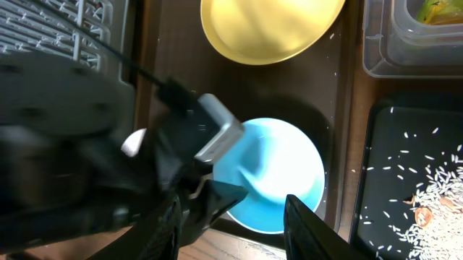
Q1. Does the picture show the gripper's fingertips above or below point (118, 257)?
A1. Above

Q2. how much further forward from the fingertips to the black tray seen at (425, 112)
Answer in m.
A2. 0.143 m

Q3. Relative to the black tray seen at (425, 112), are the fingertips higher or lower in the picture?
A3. Lower

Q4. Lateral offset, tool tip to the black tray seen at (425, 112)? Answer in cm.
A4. Right 19.0 cm

